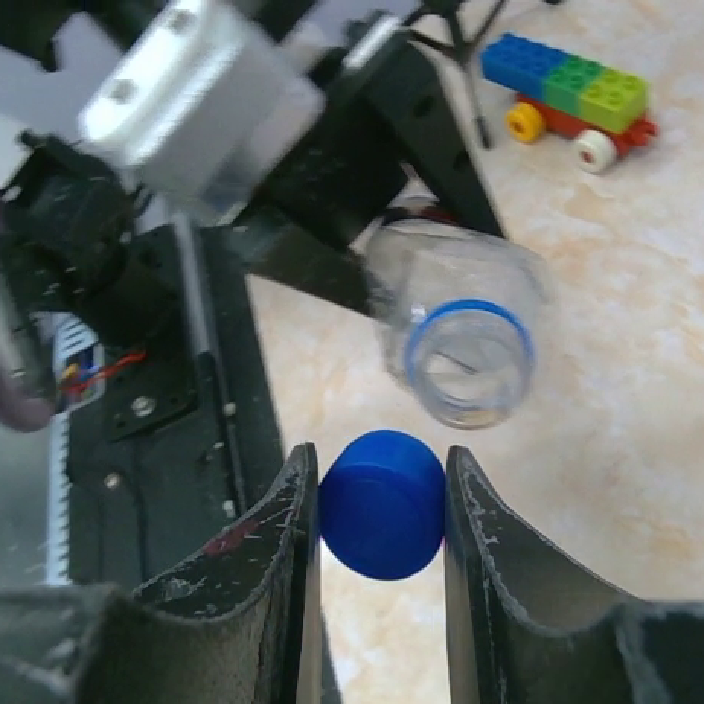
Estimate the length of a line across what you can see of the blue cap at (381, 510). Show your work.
Actual size: about 3.1 cm
Edge pixels: (379, 578), (384, 430)
Size in pixels = sqrt((384 - 379)^2 + (578 - 430)^2) = 148 px
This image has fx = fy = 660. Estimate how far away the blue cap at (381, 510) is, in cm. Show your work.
Depth = focal length * actual size / size in pixels = 660 * 3.1 / 148 = 13.8 cm
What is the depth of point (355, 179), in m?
0.216
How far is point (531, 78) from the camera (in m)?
0.455
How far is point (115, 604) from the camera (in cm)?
3.6
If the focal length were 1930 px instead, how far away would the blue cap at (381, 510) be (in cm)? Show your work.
Depth = focal length * actual size / size in pixels = 1930 * 3.1 / 148 = 40.4 cm
